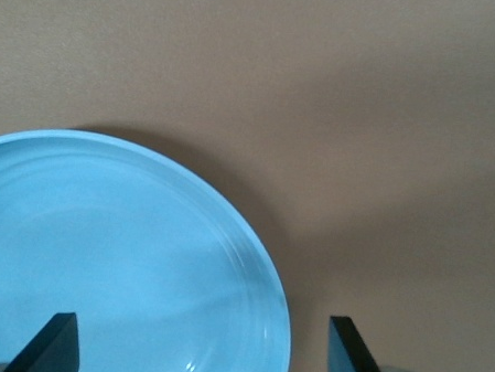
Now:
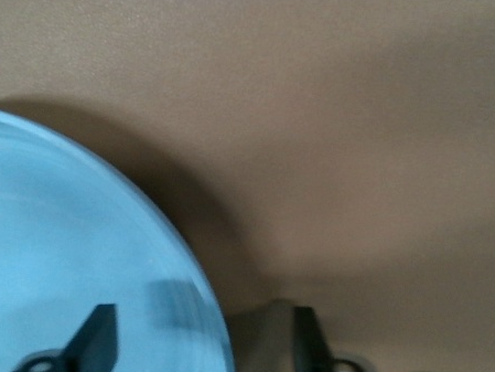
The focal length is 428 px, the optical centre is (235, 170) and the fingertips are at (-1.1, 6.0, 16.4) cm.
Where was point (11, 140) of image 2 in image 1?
[96, 157]
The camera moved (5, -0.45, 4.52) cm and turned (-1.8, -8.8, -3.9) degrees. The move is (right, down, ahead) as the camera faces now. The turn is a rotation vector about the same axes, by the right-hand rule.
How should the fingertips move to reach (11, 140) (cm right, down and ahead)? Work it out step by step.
Match in image 1: (96, 157)
Lens distortion: small
With the camera's turn undone = (96, 157) rotated by (1.8, 8.8, 3.9) degrees = (167, 137)
Disparity in x = 167 − 11 = 156 px
Pixels from centre = 167 − 235 = -68 px
Depth = (focal length × move right − pixels from centre × move ahead) ÷ disparity = (428 × 5 − (-68) × 4.52) ÷ 156 = (2140 − (-307.36)) ÷ 156 = 2447.36 ÷ 156 = 15.7 cm
Right of the camera = (x − centre x) × depth ÷ focal length = (11 − 235) × 15.7 ÷ 428 = -8.2 cm
Down from the camera = (y − centre y) × depth ÷ focal length = (140 − 170) × 15.7 ÷ 428 = -1.1 cm
From the fingertips = (right, down, depth) − fingertips = (-8.2, -1.1, 15.7) − (-1.1, 6.0, 16.4) = (-7.1, -7.1, -0.7) cm
If I closed now, would that point be between the fingertips? no
